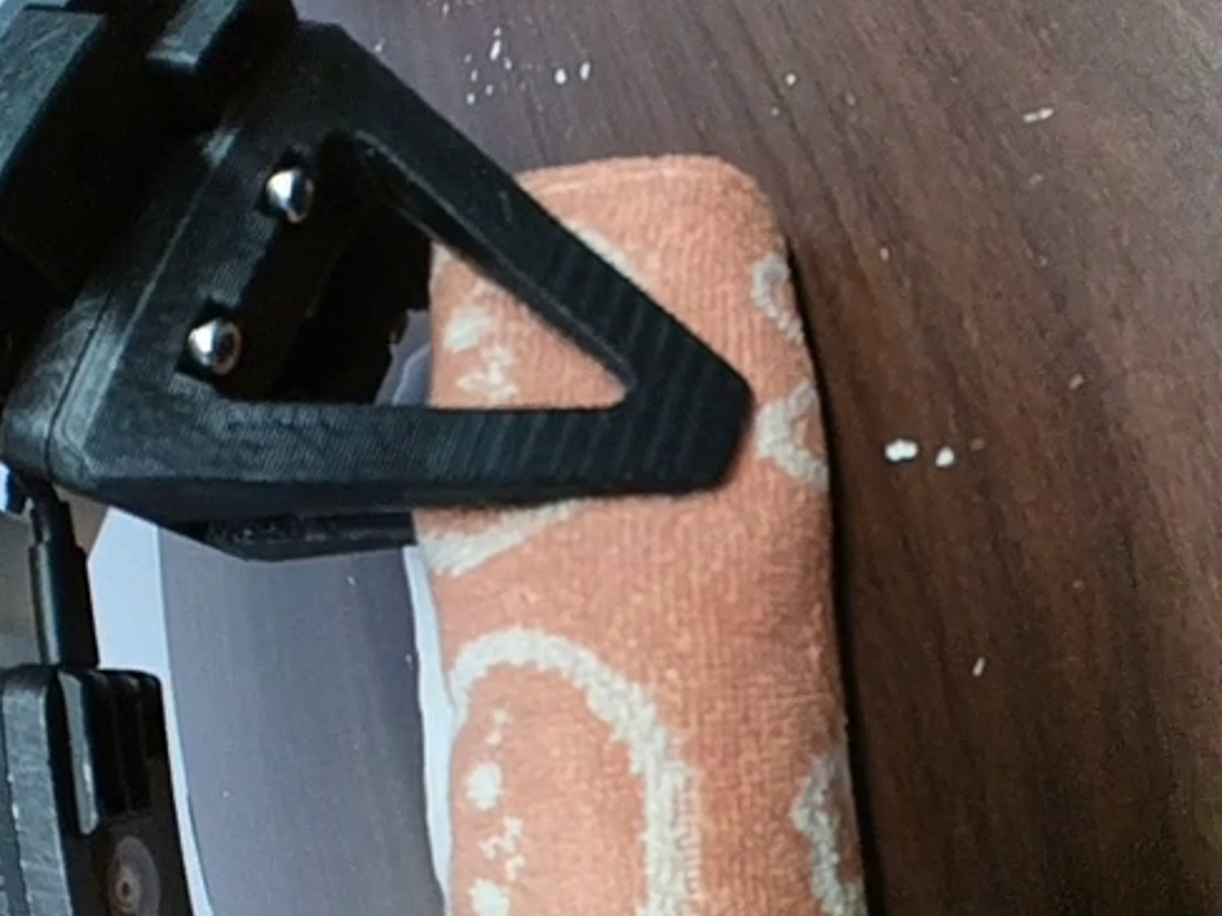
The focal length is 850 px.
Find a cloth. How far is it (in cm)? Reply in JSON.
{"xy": [643, 829], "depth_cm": 9.0}
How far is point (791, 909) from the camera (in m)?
0.092
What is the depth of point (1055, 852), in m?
0.098
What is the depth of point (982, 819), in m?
0.106
